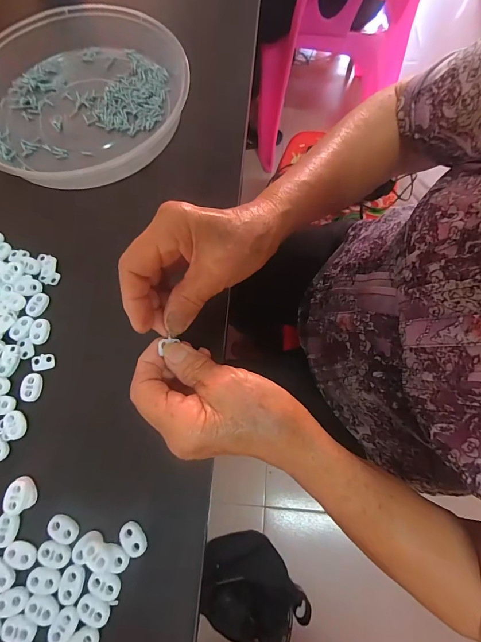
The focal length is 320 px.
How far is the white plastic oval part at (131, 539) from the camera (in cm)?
22.9
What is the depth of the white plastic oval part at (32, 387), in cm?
26.5
